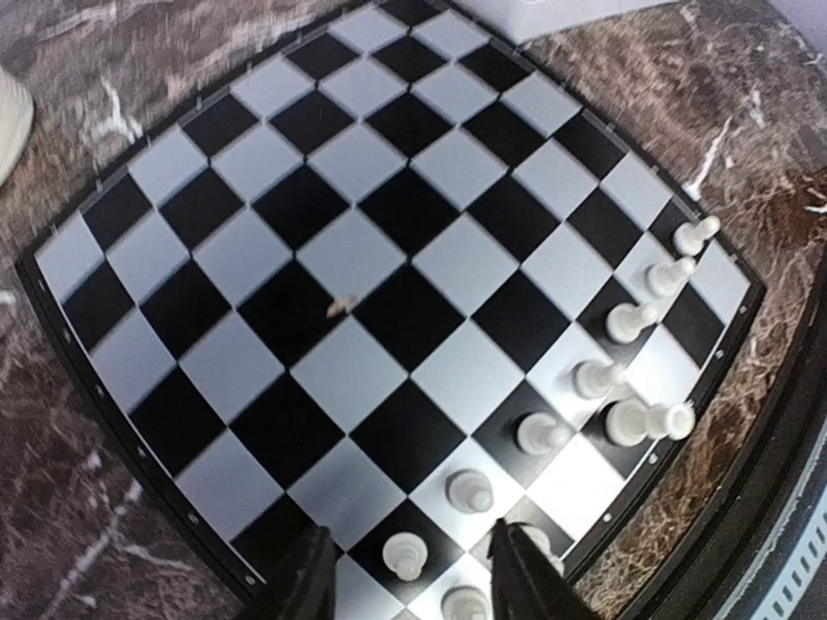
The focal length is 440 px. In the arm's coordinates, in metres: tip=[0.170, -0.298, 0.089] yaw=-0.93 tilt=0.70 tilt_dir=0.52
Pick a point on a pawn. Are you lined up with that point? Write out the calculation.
Pawn: pixel (690, 238)
Spot straight below the gripper: (396, 507)
Offset right in the picture ≈ 0.141 m
Offset up in the picture ≈ 0.107 m
Picture right, in the arm's axes = (cos(yaw), sin(yaw)) = (cos(-0.93), sin(-0.93)) = (0.598, -0.802)
Picture up, in the arm's axes = (-sin(yaw), cos(yaw)) = (0.802, 0.598)
Move = offset right × picture right + offset up × picture up = 0.141 × (0.598, -0.802) + 0.107 × (0.802, 0.598) = (0.170, -0.049) m
Goal = tip + move = (0.170, -0.298) + (0.170, -0.049) = (0.340, -0.347) m
Distance to move = √(0.170² + (-0.049)²) = 0.177 m
Lined up (within 0.02 m)? 0.177 ≥ 0.02, so no
